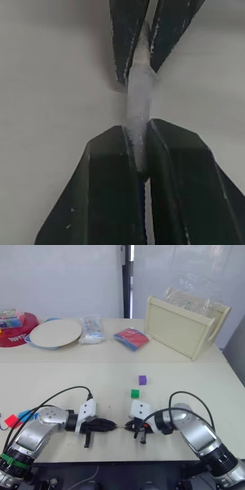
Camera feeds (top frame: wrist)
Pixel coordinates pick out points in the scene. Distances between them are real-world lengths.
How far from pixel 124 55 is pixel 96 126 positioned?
20 mm

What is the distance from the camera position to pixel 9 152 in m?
0.10

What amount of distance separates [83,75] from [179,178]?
0.167ft

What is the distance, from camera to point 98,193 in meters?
0.07

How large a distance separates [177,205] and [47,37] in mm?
70

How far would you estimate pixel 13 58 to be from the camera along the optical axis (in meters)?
0.12

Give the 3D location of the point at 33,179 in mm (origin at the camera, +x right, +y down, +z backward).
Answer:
(-20, 12, -97)

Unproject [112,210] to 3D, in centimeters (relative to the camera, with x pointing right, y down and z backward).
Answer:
(-0.2, 1.3, -6.7)

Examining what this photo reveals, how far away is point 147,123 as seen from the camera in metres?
0.09

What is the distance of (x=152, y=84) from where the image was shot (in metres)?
0.11

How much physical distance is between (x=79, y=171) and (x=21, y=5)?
0.224 feet

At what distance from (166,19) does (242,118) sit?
0.104 feet

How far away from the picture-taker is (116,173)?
2.95 inches

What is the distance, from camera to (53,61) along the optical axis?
0.12 meters

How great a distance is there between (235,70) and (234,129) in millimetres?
21

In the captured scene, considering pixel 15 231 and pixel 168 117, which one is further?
pixel 168 117

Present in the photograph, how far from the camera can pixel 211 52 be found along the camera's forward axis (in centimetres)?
12.7

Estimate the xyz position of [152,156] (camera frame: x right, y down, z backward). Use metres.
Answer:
(0.005, 0.006, -0.083)

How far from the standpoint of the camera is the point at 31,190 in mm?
96
